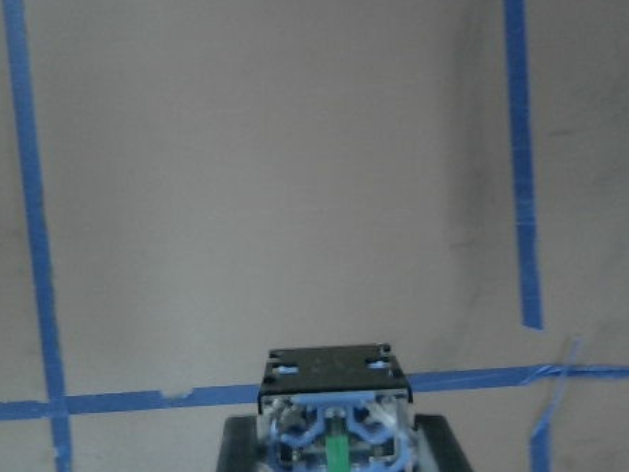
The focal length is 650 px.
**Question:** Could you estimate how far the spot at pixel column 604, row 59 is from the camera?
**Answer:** Roughly 31.3 cm.

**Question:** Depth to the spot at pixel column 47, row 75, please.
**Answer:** Roughly 31.1 cm.

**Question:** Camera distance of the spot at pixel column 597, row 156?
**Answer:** Roughly 31.9 cm.

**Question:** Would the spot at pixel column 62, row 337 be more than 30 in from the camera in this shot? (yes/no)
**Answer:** No.

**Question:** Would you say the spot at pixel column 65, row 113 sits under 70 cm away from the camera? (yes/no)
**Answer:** Yes.

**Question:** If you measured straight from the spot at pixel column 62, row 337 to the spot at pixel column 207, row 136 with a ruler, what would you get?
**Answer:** Roughly 12.6 cm.

